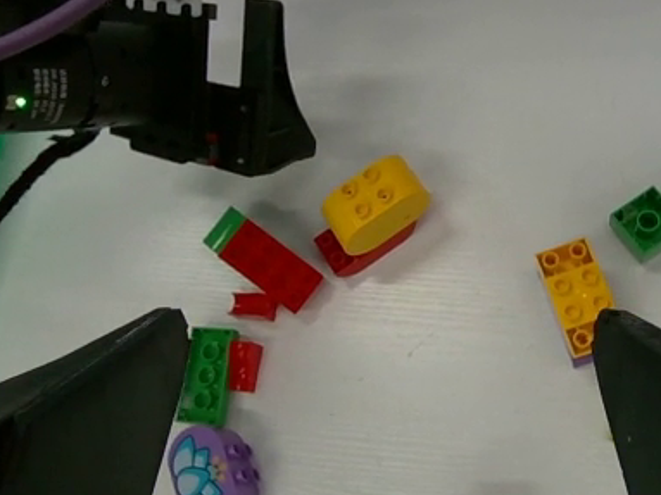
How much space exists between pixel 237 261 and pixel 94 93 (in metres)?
0.143

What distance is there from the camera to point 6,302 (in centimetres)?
54.5

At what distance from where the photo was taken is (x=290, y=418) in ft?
1.447

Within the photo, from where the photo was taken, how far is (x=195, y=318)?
486 millimetres

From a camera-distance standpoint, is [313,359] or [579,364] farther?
[313,359]

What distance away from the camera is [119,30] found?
353 millimetres

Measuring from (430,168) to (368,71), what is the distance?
96 mm

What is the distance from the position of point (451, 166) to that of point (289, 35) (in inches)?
7.07

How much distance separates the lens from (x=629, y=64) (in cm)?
43.8

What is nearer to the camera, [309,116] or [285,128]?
[285,128]

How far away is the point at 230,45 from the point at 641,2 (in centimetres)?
31.4

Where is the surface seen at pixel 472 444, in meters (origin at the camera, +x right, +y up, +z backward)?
(0.084, -0.116, -0.399)

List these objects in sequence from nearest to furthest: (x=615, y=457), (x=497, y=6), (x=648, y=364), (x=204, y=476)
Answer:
(x=648, y=364), (x=615, y=457), (x=204, y=476), (x=497, y=6)

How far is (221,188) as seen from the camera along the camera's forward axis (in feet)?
1.683

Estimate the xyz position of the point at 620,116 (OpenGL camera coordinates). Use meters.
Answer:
(0.190, 0.086, -0.429)

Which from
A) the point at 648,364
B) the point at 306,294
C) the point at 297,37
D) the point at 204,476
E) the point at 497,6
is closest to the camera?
the point at 648,364

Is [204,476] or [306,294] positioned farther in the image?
[306,294]

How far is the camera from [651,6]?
0.445 meters

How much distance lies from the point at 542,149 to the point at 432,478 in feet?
0.724

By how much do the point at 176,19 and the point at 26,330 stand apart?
0.927ft

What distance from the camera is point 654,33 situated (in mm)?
438

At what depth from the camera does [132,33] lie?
14.13 inches

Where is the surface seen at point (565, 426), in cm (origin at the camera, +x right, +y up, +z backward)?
(13.6, -10.4, -38.5)
